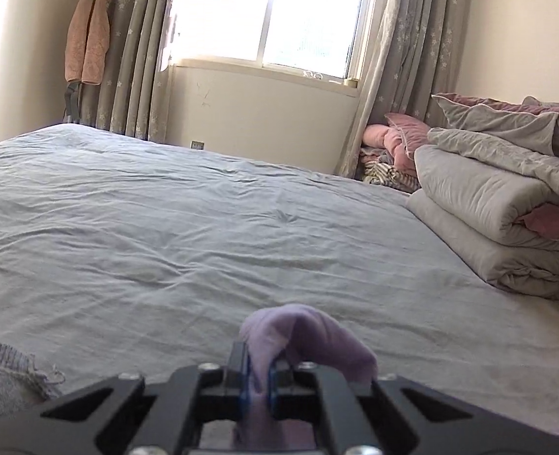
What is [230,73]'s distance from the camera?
91.34 inches

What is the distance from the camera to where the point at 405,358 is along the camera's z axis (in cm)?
39.6

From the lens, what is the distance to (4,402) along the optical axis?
10.8 cm

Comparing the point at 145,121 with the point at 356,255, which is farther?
the point at 145,121

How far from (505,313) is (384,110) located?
77.23 inches

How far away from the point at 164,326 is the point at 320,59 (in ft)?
8.234

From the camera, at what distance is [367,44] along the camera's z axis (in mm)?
2265

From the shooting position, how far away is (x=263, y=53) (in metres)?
2.372

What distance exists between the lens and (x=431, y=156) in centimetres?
109.3

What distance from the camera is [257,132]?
2.446 m

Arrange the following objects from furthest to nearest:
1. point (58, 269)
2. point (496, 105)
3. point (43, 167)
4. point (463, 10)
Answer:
point (463, 10) > point (496, 105) > point (43, 167) > point (58, 269)

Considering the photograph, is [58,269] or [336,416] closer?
[336,416]

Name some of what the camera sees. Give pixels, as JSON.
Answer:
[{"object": "lilac garment", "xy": [309, 339]}]

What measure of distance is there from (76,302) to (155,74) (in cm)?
219.4

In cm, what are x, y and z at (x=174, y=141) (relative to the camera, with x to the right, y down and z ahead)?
(-72.6, -61.4, 246.2)

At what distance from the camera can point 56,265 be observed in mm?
410

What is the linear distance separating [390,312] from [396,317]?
15 mm

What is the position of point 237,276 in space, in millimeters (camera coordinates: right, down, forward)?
(-57, 67, 499)
